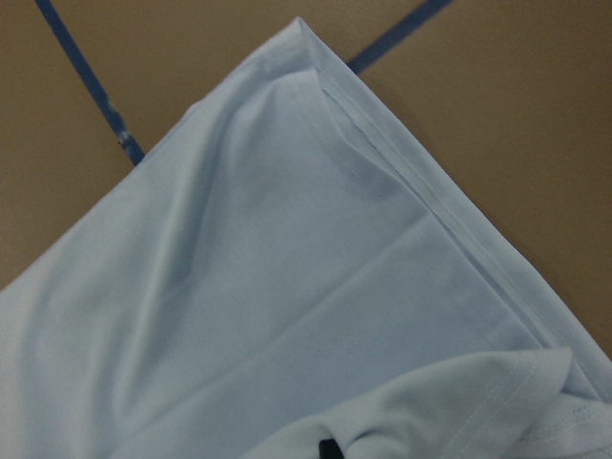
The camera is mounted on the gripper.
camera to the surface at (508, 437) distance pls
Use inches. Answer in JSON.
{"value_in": 8.3}
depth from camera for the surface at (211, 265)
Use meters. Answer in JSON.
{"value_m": 0.268}
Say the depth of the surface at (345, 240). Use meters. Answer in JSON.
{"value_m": 0.247}
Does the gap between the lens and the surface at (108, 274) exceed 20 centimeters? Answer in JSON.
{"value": true}
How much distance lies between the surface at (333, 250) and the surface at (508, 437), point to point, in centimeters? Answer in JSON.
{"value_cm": 12.5}
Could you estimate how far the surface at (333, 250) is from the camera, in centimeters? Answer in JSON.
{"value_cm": 24.9}
